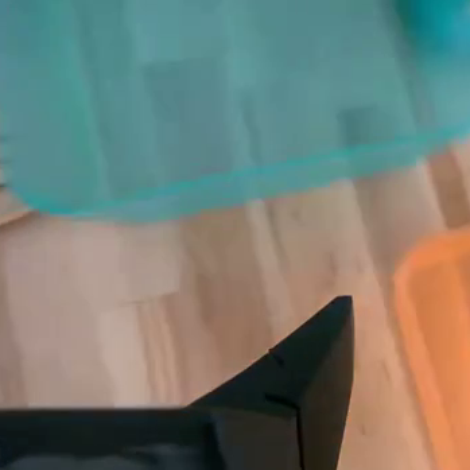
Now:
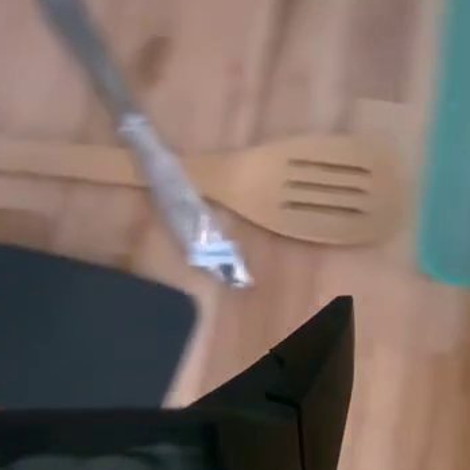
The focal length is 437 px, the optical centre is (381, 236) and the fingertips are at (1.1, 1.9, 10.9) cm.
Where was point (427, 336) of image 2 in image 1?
[148, 282]
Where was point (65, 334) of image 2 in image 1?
out of view
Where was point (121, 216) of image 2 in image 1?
out of view
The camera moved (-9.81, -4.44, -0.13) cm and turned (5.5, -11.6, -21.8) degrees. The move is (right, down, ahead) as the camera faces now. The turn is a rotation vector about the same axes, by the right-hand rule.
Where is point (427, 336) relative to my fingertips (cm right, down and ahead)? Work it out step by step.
In image 1: (148, 282)
Lens distortion: small
With the camera's turn undone = (148, 282) rotated by (-5.5, 11.6, 21.8) degrees = (241, 251)
Shift in x = 241 - 427 = -186 px
Pixels from centre = 241 - 381 = -140 px
Depth = (focal length * move right - pixels from centre * move ahead) / shift = (437 * (-9.81) - (-140) * (-0.13)) / (-186) = (-4286.97 - 18.2) / (-186) = -4305.17 / (-186) = 23.1 cm
Right of the camera = (x - centre x) * depth / focal length = (427 - 381) * 23.1 / 437 = 2.4 cm
Down from the camera = (y - centre y) * depth / focal length = (336 - 236) * 23.1 / 437 = 5.3 cm
Offset = (right, down, depth) - fingertips = (2.4, 5.3, 23.1) - (1.1, 1.9, 10.9) = (1.3, 3.4, 12.2) cm
Between the fingers? no
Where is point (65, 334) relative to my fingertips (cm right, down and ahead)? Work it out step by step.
In image 1: out of view, so can't triangulate
Depth ≈ 21.0 cm
Right of the camera ≈ -15.4 cm
Down from the camera ≈ 4.8 cm
Offset = (right, down, depth) - fingertips = (-15.4, 4.8, 21.0) - (1.1, 1.9, 10.9) = (-16.5, 2.9, 10.1) cm
Between the fingers? no
